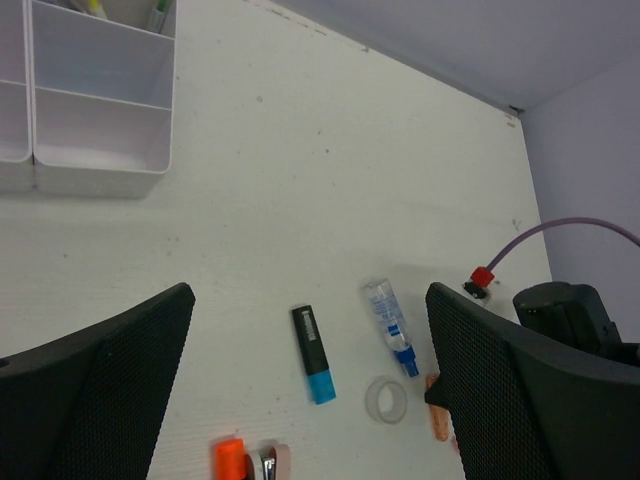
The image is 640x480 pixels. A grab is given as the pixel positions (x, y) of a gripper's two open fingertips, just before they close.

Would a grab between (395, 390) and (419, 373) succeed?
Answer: No

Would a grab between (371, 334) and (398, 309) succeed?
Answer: Yes

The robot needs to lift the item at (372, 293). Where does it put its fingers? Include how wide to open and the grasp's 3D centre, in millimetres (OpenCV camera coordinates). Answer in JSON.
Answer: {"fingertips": [[374, 352], [411, 332]], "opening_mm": 70, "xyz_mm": [86, 127, 499]}

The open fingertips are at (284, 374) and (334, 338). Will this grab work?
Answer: Yes

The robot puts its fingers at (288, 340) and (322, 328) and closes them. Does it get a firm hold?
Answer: Yes

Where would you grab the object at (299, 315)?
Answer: [[292, 360], [327, 347]]

